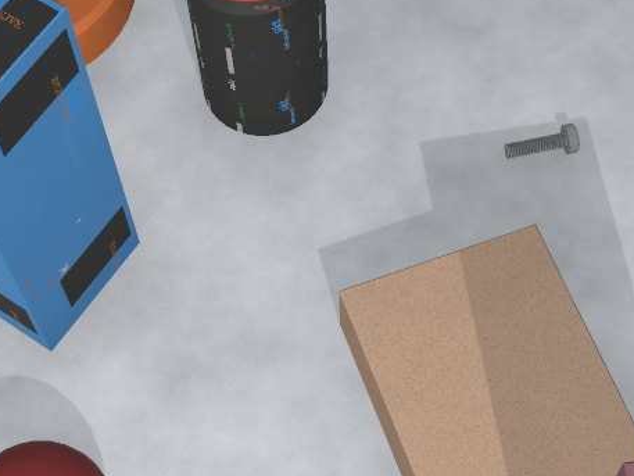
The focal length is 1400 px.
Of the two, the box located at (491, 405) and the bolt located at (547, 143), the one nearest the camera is the box.
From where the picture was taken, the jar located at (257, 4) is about 25.0 inches away.
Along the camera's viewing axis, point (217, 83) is 27.5 inches out.
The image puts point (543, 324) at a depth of 25.1 inches.
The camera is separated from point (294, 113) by 28.2 inches.
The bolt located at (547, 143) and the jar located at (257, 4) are 6.8 inches apart.
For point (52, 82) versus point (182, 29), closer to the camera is point (52, 82).
